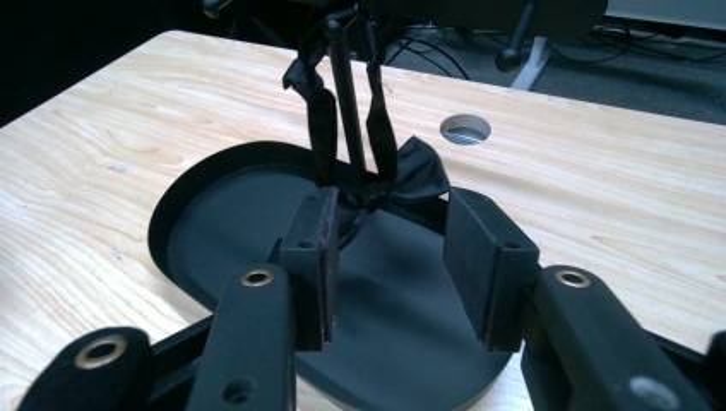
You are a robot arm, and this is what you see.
If you measured straight from pixel 476,101 to pixel 192,345 with a ruler, what would you get? Tell me briefly.
Around 0.391 meters.
Find the depth of pixel 213,50. Tell me briefly.
It's roughly 0.557 meters from the lens.
Depth-wise, pixel 605,60 or pixel 192,345: which comes first? Tell me briefly.
Pixel 192,345 is closest.
Please report the distance between the lens and pixel 399,372. Tell me briefly.
I'd say 0.230 meters.
Tell me the distance between the camera and pixel 261,24. Tell me briefly.
It's roughly 1.460 meters from the lens.
